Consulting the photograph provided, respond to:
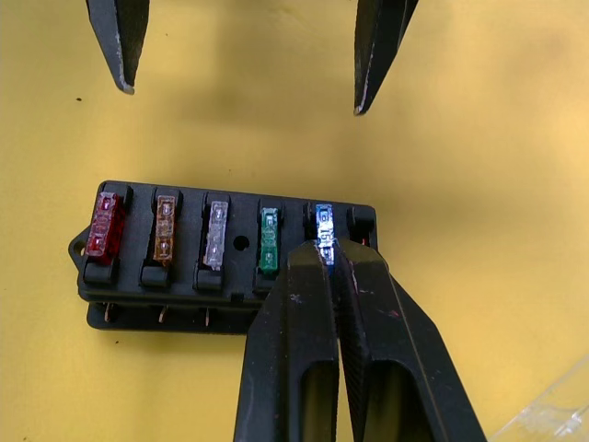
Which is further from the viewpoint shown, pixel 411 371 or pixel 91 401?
pixel 91 401

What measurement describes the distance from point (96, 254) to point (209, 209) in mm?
34

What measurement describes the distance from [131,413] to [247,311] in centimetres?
4.3

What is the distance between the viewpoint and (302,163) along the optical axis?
143 millimetres

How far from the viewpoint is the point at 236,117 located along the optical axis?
0.143 meters

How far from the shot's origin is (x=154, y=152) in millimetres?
132

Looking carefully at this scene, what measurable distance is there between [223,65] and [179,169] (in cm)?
5.1

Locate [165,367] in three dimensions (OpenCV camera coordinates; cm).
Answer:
(-3.9, 4.4, 11.0)

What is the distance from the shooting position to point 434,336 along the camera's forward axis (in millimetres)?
65

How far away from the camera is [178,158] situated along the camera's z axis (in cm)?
13.3

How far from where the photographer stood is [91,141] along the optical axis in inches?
5.04

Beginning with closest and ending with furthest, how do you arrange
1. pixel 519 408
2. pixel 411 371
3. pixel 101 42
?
1. pixel 411 371
2. pixel 101 42
3. pixel 519 408

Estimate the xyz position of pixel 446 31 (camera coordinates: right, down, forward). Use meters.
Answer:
(0.078, -0.098, 0.185)

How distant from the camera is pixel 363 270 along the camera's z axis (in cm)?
7.7

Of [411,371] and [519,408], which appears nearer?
[411,371]

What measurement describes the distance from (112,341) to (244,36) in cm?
13.1

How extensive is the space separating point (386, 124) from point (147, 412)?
0.450 feet

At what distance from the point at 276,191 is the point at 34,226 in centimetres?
8.0

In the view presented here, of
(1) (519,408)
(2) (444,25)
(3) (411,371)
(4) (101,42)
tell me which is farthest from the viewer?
(2) (444,25)

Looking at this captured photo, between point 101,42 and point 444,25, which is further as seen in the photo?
point 444,25

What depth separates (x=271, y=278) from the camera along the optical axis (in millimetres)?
107

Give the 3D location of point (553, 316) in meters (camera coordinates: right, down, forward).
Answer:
(0.102, 0.037, 0.142)

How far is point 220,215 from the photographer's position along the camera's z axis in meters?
0.111
